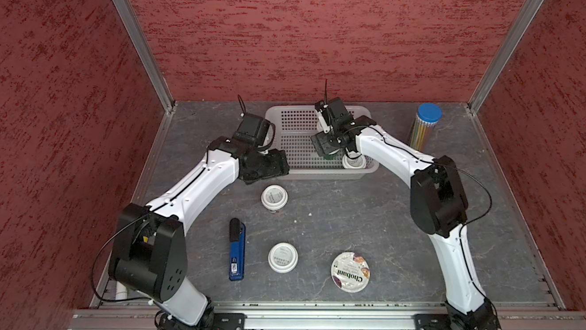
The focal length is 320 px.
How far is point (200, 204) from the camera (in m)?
0.526
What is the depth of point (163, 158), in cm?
108.2
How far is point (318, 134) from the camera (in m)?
0.916
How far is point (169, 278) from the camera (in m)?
0.455
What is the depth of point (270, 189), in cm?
91.3
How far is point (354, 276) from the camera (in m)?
0.788
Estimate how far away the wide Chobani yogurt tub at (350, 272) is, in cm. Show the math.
Real size ≈ 9.8 cm
Edges: (330, 272), (370, 272)
Size in pixels = 370 - 330 = 40 px
Distance from the camera = focal length * real size / size in pixels = 320 * 9.8 / 40 = 78.4 cm
